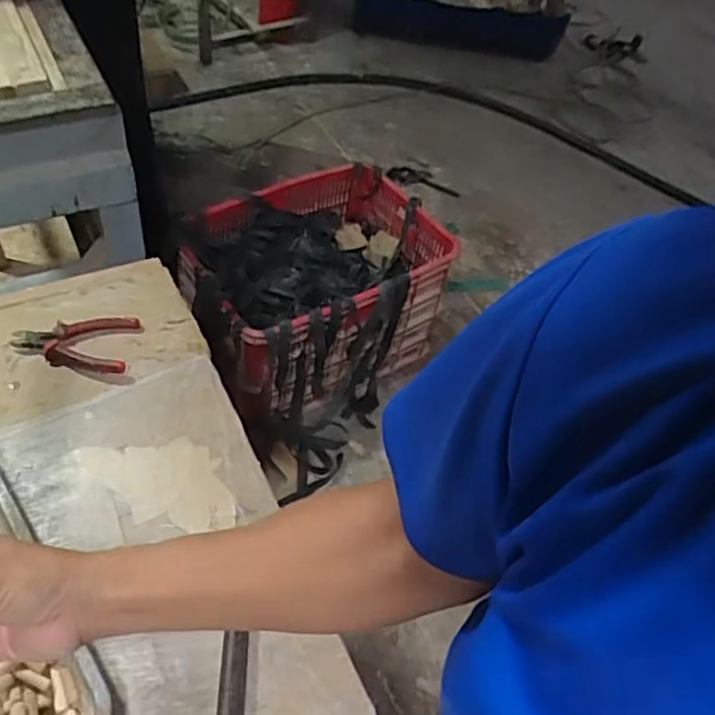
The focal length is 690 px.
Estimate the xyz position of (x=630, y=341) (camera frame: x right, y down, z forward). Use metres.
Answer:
(0.092, -0.006, 0.241)

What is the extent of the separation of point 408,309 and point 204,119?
4.420ft

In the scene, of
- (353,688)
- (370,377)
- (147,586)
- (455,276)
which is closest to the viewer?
(147,586)

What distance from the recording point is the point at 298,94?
2757 millimetres

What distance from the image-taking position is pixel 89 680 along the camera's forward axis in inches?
22.19

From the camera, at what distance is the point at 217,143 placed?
2519 millimetres

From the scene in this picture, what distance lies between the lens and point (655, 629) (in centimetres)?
22.7

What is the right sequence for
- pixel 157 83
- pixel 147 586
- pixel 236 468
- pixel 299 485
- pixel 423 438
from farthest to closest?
pixel 157 83 > pixel 299 485 > pixel 236 468 > pixel 147 586 > pixel 423 438

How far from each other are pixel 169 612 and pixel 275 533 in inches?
3.45

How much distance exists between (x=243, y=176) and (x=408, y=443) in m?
2.177

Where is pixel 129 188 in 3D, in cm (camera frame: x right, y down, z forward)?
(-41.4, -30.8, 121.7)

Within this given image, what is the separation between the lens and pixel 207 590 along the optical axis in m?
0.438

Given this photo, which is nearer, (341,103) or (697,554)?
(697,554)

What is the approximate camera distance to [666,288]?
0.803 feet

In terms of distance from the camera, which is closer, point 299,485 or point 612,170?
point 299,485

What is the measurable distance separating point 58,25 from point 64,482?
88.5 centimetres

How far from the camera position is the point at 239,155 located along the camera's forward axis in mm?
2474

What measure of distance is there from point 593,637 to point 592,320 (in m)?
0.111

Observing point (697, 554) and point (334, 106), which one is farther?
point (334, 106)

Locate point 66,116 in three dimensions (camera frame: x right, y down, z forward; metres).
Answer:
(-0.470, -0.389, 1.074)

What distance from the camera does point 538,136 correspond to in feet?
8.968

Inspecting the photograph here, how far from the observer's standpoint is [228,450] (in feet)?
2.520

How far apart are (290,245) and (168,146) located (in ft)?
3.024
